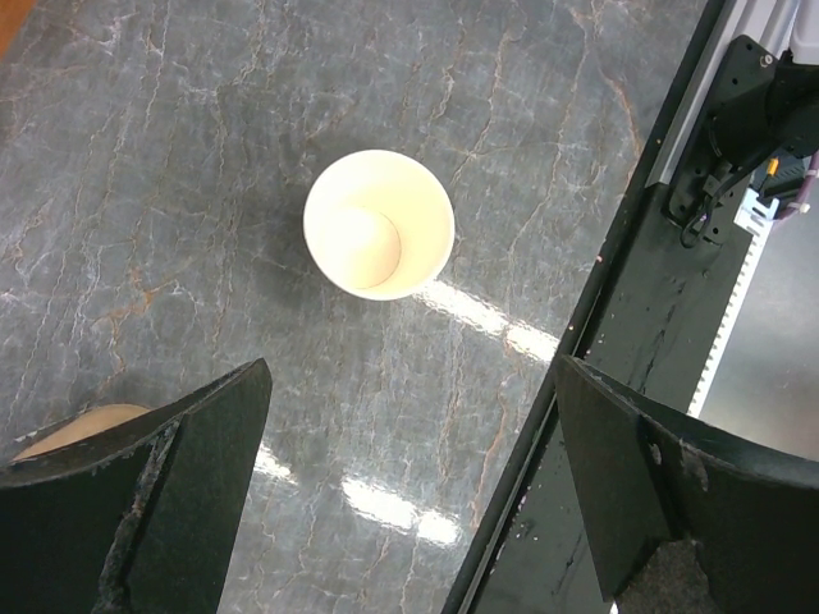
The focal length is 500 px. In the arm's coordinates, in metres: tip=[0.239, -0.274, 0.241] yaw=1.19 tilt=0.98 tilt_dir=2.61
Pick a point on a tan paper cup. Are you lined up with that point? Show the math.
Tan paper cup: pixel (379, 220)
Where the gripper would land if lowered straight down: (346, 358)
Error right in the picture ≈ 0.023 m
Error up in the picture ≈ 0.103 m
Picture right, in the arm's axes = (cos(yaw), sin(yaw)) = (cos(1.19), sin(1.19)) = (0.372, 0.928)
Picture up, in the arm's axes = (-sin(yaw), cos(yaw)) = (-0.928, 0.372)
Move = error right × picture right + error up × picture up = 0.023 × (0.372, 0.928) + 0.103 × (-0.928, 0.372) = (-0.087, 0.060) m
New position = tip + move = (0.239, -0.274) + (-0.087, 0.060) = (0.152, -0.214) m
Length of the move = √((-0.087)² + 0.060²) = 0.106 m
Lined up (within 0.02 m)? 0.106 ≥ 0.02, so no
